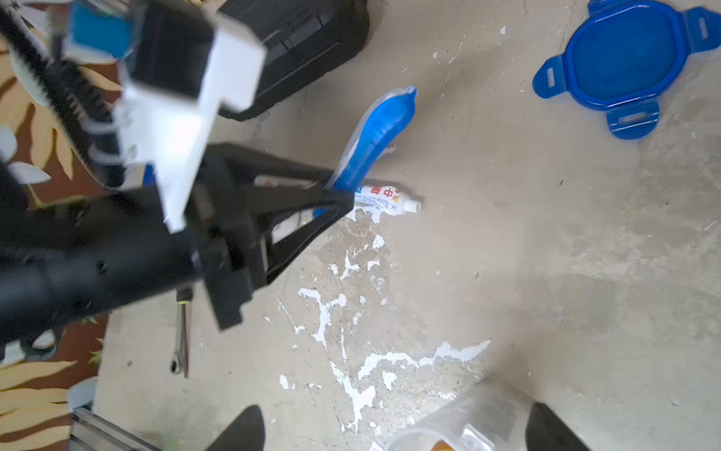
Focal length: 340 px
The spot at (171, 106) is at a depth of 15.0 cm.
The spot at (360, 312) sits 36.4 cm from the camera.
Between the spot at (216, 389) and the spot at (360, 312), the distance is 24.7 cm.
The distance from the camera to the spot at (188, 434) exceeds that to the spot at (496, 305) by 20.0 cm.
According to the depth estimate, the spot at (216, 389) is 47.0 cm from the camera.
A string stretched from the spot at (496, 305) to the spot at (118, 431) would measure 63.5 cm.
